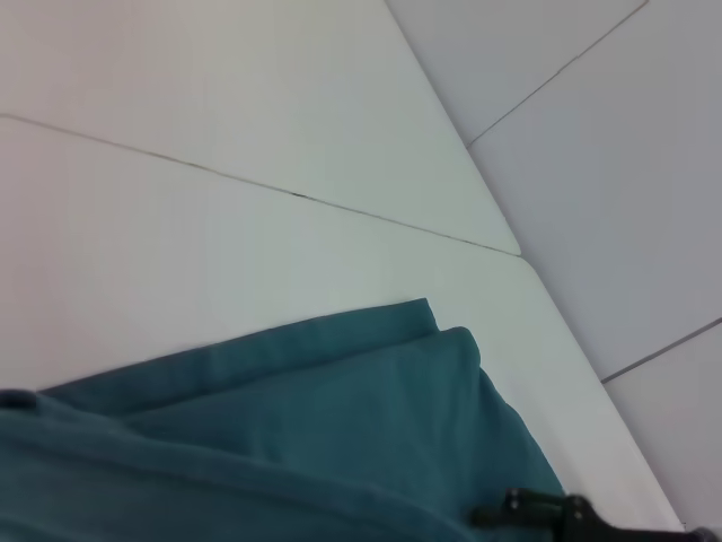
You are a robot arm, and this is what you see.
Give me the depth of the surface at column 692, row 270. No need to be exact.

About 84 centimeters from the camera.

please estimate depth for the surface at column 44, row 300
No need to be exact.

I'd say 33 centimeters.

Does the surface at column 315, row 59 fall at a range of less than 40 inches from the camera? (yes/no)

Yes.

